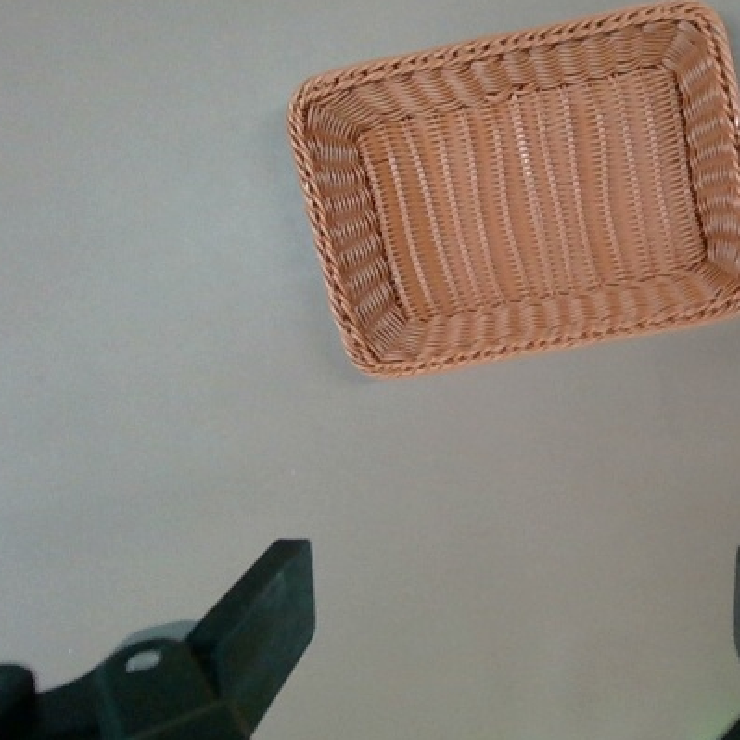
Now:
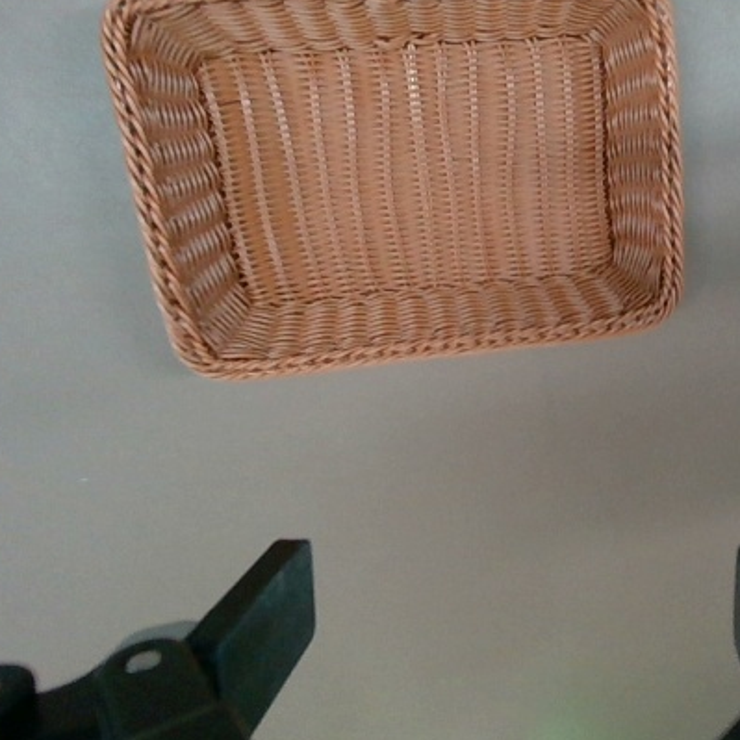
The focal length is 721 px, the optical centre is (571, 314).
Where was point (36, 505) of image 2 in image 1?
[262, 490]
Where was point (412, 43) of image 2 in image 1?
[515, 94]
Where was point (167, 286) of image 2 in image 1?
[340, 305]
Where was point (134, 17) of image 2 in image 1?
[308, 106]
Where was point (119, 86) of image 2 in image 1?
[300, 157]
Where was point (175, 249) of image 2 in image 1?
[345, 277]
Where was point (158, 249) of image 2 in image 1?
[332, 277]
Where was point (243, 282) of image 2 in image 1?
[399, 303]
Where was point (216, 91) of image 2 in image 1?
[370, 154]
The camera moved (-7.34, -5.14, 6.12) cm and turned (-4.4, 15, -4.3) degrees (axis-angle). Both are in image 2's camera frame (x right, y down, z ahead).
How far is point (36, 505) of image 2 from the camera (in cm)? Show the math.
Match in image 1: (262, 490)
Lens distortion: small
With the camera's turn undone = (262, 490) rotated by (4.4, -15, 4.3) degrees = (-2, 422)
Shift in y = 422 - 505 = -83 px
Pixels from centre = 422 - 314 = 108 px
Depth = (focal length * move down - pixels from centre * move ahead) / shift = (721 * (-5.14) - 108 * 6.12) / (-83) = (-3705.94 - 660.96) / (-83) = -4366.9 / (-83) = 52.6 cm
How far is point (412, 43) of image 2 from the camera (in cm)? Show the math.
Match in image 1: (515, 94)
Lens distortion: small
With the camera's turn undone = (515, 94) rotated by (4.4, -15, 4.3) degrees = (333, 6)
Shift in x = 333 - 412 = -79 px
Pixels from centre = 333 - 571 = -238 px
Depth = (focal length * move right - pixels from centre * move ahead) / shift = (721 * (-7.34) - (-238) * 6.12) / (-79) = (-5292.14 - (-1456.56)) / (-79) = -3835.58 / (-79) = 48.6 cm
